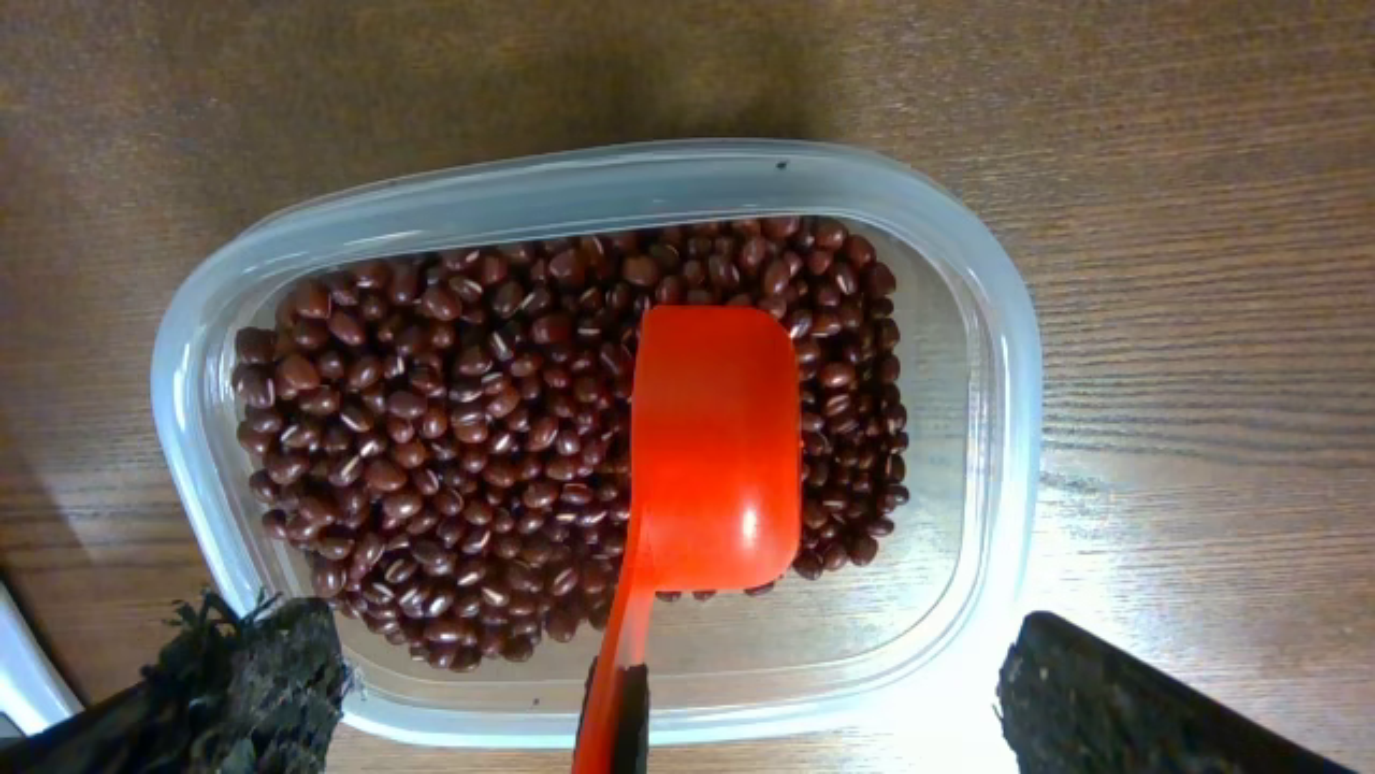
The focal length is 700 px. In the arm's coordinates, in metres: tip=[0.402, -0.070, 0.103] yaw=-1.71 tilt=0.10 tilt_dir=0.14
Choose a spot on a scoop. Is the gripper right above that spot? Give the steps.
Scoop: pixel (714, 536)
Spot straight below the gripper: (686, 520)
Gap right in the picture ≈ 0.005 m
Gap up in the picture ≈ -0.003 m
Picture right, in the arm's axes = (cos(yaw), sin(yaw)) = (cos(-1.71), sin(-1.71)) = (-0.139, -0.990)
Picture up, in the arm's axes = (-sin(yaw), cos(yaw)) = (0.990, -0.139)
Move = gap right × picture right + gap up × picture up = 0.005 × (-0.139, -0.990) + (-0.003) × (0.990, -0.139) = (-0.004, -0.005) m
Goal = tip + move = (0.402, -0.070) + (-0.004, -0.005) = (0.398, -0.075) m
Distance to move = √((-0.004)² + (-0.005)²) = 0.006 m
Lined up (within 0.02 m)? 0.006 < 0.02, so yes
